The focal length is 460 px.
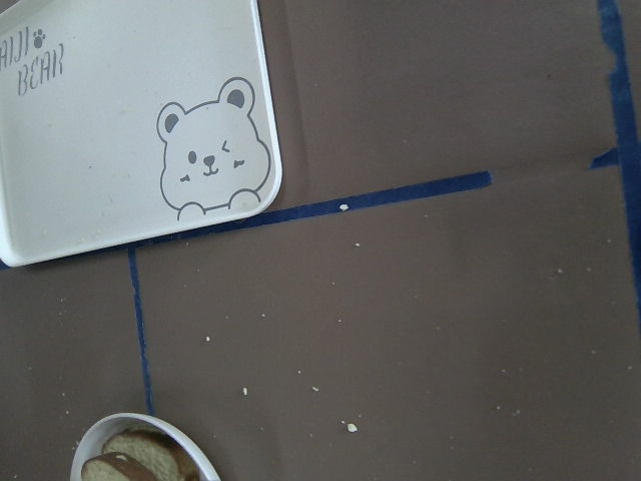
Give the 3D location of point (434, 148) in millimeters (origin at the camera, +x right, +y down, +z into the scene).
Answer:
(73, -59, 301)

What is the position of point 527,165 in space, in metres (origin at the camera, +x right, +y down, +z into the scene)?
(0.123, -0.044, 0.276)

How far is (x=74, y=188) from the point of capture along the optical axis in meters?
0.465

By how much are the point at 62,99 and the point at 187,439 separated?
1.157ft

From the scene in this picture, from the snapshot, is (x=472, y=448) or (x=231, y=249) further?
(x=231, y=249)

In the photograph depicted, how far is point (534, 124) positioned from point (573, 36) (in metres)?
0.052

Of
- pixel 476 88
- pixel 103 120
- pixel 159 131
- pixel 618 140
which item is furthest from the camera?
pixel 103 120

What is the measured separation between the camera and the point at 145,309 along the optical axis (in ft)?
1.413

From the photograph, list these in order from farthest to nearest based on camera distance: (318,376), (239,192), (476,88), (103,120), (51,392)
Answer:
(51,392) → (103,120) → (239,192) → (318,376) → (476,88)

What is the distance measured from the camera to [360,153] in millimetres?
325

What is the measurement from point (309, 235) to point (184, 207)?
4.88 inches

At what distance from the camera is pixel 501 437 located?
290mm

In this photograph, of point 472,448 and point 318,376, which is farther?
point 318,376

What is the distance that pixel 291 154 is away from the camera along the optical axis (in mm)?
350

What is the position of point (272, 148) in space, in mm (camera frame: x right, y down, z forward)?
(-37, -69, 354)

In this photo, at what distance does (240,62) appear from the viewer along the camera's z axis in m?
0.366

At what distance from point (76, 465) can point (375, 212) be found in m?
0.382

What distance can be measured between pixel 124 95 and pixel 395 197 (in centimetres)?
27.8

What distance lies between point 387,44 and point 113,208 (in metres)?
0.292

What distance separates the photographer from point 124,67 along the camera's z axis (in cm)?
42.6

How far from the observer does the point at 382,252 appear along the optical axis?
1.053ft

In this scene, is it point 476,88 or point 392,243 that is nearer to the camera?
point 476,88

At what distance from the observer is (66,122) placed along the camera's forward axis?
466mm
